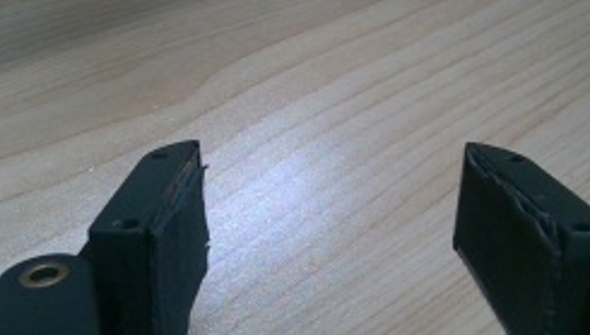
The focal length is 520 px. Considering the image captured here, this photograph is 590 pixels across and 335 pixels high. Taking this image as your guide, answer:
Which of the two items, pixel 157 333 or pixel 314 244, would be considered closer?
pixel 157 333

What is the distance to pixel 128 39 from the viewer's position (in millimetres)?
169

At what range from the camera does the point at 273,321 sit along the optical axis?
0.14m

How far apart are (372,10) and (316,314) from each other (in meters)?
0.12

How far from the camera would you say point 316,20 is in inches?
7.60

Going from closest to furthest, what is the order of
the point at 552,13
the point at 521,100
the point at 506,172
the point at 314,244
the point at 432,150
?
1. the point at 506,172
2. the point at 314,244
3. the point at 432,150
4. the point at 521,100
5. the point at 552,13

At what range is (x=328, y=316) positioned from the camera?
0.14 meters

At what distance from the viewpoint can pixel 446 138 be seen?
18.1cm

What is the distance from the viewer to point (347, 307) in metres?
0.14

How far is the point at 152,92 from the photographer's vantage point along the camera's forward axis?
16.2 cm

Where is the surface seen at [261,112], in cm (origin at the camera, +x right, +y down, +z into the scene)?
(-1.1, -1.8, 16.8)

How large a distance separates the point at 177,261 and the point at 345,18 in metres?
0.14

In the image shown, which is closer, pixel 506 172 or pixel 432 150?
pixel 506 172

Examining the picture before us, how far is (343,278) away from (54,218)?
8.0 centimetres

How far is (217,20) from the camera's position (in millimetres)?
182

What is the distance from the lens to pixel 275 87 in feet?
0.57

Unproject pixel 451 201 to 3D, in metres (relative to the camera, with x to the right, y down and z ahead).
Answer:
(0.051, 0.011, 0.169)

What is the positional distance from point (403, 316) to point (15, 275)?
0.345ft

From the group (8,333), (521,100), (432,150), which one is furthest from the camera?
(521,100)

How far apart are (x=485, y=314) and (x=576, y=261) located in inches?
3.32

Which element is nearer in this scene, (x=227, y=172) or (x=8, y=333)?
(x=8, y=333)

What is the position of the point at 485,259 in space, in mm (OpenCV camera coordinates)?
(36, 17, 99)

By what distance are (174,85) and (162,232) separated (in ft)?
0.32
